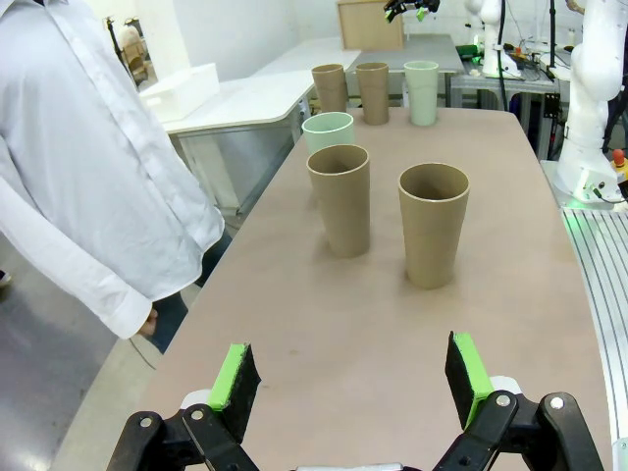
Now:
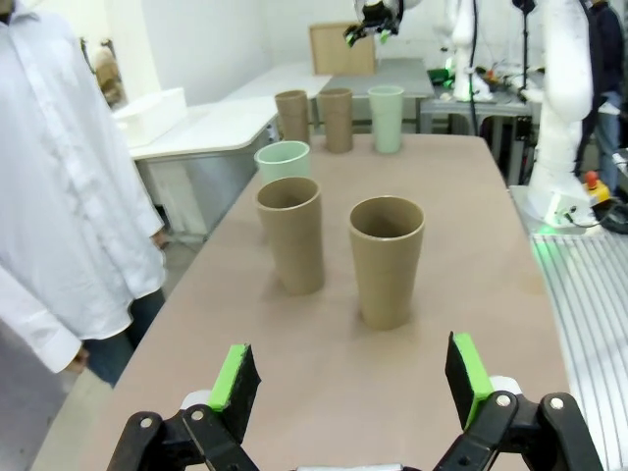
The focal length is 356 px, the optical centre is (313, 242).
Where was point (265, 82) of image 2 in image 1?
[295, 58]
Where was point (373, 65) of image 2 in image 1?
[402, 40]
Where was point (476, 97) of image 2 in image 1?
[505, 74]
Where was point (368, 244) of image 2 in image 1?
[418, 205]
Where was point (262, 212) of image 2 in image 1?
[314, 177]
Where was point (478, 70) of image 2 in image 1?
[506, 46]
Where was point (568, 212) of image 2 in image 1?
[597, 188]
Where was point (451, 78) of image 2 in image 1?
[480, 54]
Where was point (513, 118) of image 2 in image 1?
[542, 95]
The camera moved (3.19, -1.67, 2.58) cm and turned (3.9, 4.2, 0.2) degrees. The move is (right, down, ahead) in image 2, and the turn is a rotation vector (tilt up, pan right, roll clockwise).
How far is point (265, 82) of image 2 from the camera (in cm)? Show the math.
In image 1: (295, 58)
Lens distortion: too large to triangulate
Depth by eye ~ 224.6 cm
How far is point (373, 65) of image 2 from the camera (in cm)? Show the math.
In image 1: (402, 40)
Lens distortion: too large to triangulate
Depth by eye ~ 207.6 cm
